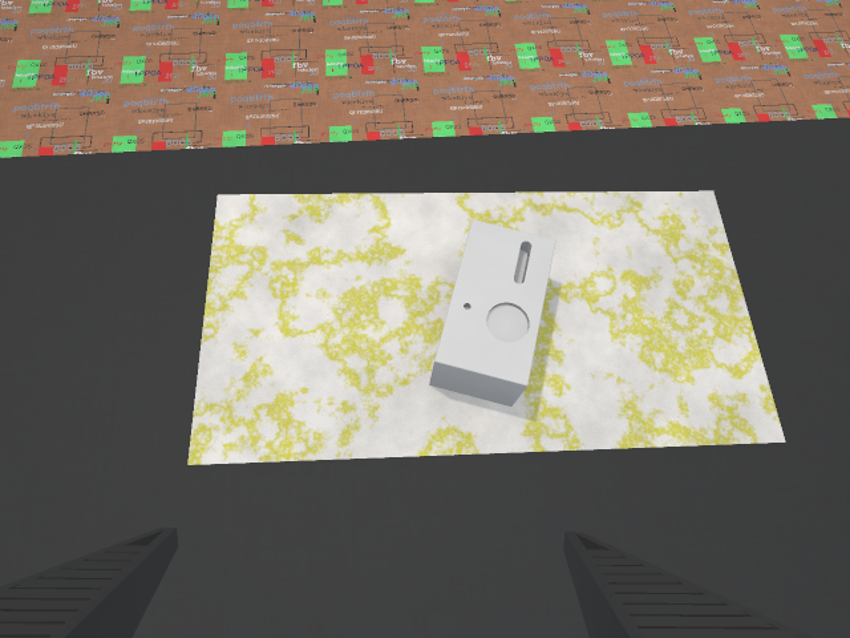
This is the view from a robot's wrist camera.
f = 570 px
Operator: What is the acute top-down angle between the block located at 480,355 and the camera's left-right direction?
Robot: 75 degrees
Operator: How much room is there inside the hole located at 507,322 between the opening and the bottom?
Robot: 4 millimeters
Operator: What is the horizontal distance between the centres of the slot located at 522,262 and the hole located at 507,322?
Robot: 53 millimeters
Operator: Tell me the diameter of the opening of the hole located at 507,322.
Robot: 32 millimeters
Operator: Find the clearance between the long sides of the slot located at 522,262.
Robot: 8 millimeters
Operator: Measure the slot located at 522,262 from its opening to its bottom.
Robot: 15 millimeters
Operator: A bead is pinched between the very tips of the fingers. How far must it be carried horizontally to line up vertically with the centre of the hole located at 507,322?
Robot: 181 millimeters
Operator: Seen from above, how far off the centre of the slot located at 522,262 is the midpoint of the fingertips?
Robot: 233 millimeters
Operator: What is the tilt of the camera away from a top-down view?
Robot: 23 degrees
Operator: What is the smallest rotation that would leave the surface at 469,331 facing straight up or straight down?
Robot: 0 degrees
